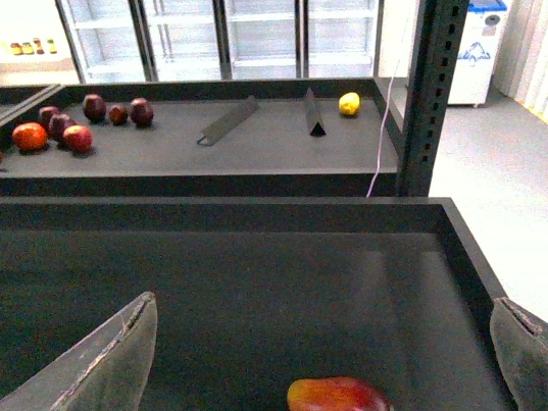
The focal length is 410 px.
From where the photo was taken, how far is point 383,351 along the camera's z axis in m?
0.566

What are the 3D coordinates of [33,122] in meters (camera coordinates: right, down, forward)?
(-0.797, -0.273, 1.378)

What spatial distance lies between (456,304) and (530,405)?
0.617 m

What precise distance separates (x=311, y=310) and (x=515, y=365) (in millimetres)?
575

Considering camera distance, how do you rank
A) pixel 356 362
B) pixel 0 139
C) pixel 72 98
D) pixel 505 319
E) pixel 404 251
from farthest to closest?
pixel 72 98, pixel 0 139, pixel 404 251, pixel 356 362, pixel 505 319

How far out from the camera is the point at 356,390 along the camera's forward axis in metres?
0.468

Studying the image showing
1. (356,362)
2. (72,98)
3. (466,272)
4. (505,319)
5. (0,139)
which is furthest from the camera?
(72,98)

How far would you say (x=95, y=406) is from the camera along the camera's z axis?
0.073 metres

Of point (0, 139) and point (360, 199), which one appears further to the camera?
point (0, 139)

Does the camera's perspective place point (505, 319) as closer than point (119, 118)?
Yes

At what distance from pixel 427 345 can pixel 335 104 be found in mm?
1082

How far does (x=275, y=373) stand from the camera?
54.0cm

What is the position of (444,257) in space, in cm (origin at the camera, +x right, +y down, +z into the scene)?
(31.6, 9.7, 73.7)

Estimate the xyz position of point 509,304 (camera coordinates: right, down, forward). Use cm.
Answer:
(5.5, 2.3, 9.1)

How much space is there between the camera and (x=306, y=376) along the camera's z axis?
20.95 inches

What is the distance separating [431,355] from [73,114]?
57.14 inches

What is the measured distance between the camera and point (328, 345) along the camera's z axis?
580 mm

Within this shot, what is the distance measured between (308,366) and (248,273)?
0.225 metres

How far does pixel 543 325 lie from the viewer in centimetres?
8.3

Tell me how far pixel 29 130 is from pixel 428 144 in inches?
44.32

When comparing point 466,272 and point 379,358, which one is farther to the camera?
point 466,272

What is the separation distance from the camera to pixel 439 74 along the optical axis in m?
0.678

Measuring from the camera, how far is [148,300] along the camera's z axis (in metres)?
0.094
